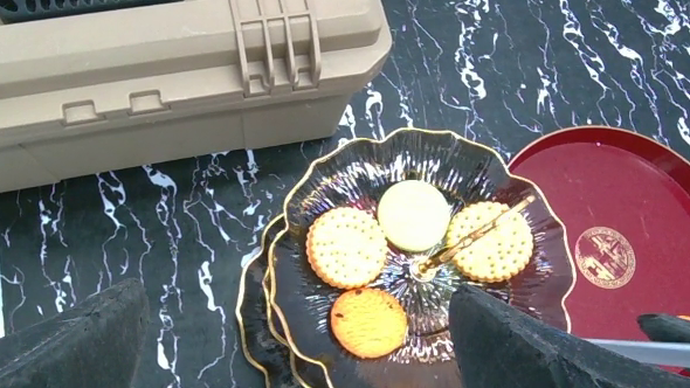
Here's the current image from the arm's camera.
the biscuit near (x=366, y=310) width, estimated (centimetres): 4.4
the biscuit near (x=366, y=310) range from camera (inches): 11.3
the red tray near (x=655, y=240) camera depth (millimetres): 576
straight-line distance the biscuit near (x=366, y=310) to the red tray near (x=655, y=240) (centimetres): 46.9
